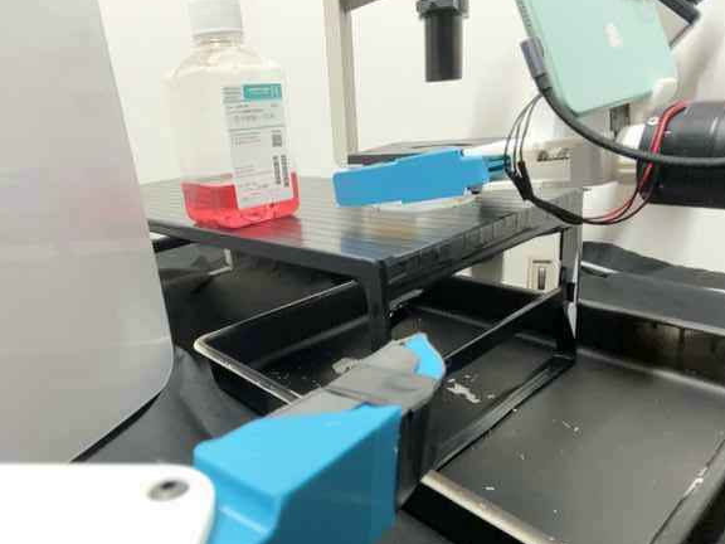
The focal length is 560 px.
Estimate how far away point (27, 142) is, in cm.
35.0
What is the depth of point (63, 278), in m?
0.38
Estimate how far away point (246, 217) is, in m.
0.42
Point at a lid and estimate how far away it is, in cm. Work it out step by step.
Location: (213, 11)
Edge pixels: (190, 15), (241, 12)
Size in pixels = sqrt((241 - 190)^2 + (15 - 12)^2) = 51 px
Actual size ≈ 3.5 cm
Depth = focal length * actual size / size in pixels = 560 * 3.5 / 51 = 38.4 cm
